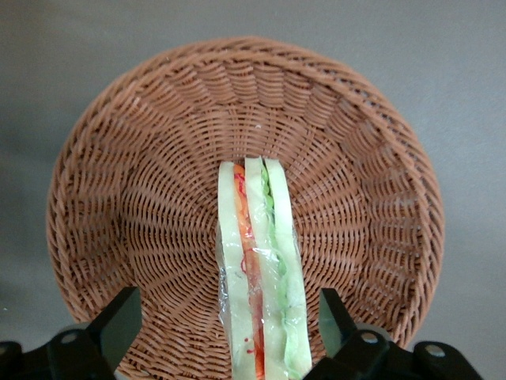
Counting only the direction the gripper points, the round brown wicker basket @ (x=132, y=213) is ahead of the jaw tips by 4.4 in.
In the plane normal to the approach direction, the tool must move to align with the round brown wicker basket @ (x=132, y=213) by 3.8 in to the left and 0.7 in up.
